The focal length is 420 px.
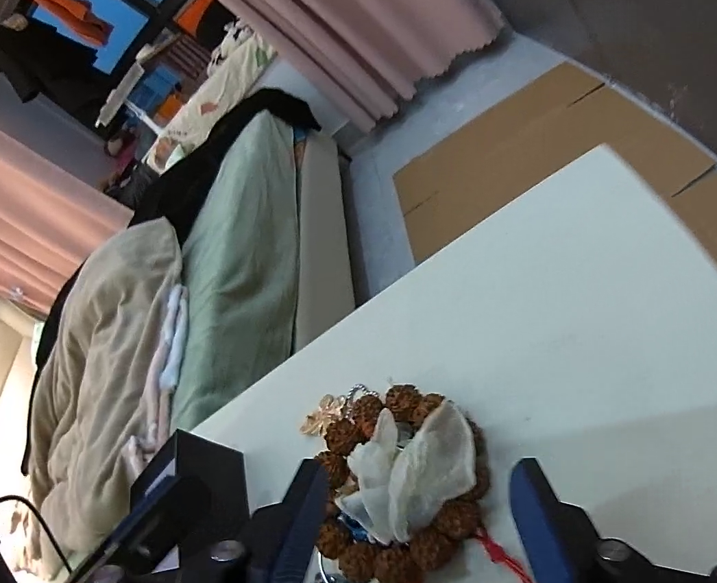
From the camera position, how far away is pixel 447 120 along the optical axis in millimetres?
1282

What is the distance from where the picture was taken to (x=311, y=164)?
1.195m

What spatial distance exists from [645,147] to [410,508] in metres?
0.875

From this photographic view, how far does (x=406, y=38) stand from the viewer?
131.1 centimetres

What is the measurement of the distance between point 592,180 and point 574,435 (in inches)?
5.32

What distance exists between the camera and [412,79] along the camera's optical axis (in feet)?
4.761

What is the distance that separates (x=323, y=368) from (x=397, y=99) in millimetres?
1452

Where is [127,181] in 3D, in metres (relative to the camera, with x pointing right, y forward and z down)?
(-1.213, 1.935, -0.616)

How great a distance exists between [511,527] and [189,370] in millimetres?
460

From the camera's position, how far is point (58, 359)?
2.345 feet

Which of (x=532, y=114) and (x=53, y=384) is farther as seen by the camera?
(x=532, y=114)

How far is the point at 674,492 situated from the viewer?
100 millimetres

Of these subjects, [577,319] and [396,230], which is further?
[396,230]

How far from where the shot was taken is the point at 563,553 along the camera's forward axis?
0.063m

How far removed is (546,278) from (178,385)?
0.467m

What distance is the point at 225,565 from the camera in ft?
0.216

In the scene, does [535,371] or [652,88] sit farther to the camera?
[652,88]

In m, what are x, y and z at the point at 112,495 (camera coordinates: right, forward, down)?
(-0.309, 0.406, 0.227)

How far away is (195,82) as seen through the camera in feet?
6.693

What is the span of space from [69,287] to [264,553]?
3.066 ft

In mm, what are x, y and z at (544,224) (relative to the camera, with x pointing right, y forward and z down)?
(96, 206, -38)

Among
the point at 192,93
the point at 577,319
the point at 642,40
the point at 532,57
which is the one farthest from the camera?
the point at 192,93

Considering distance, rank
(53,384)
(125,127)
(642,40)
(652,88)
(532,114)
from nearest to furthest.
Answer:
(642,40) → (652,88) → (53,384) → (532,114) → (125,127)
